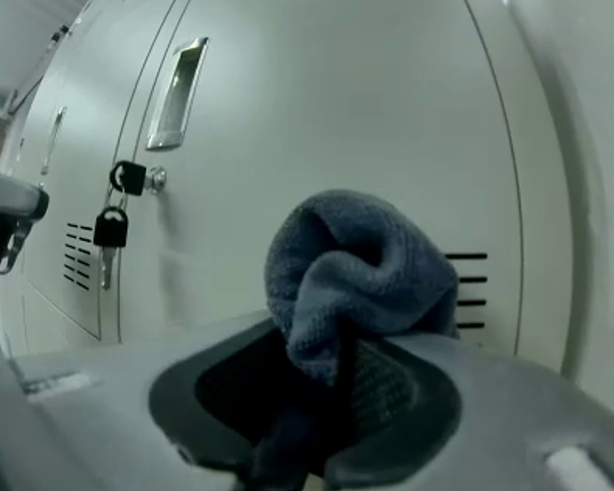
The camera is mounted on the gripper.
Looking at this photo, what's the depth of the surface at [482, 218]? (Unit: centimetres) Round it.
10
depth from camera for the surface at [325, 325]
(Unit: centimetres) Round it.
8
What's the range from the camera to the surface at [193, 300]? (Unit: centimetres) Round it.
14
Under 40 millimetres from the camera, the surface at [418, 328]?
No.
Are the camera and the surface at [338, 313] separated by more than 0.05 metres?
Yes.
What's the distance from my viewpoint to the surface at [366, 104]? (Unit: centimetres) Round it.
11
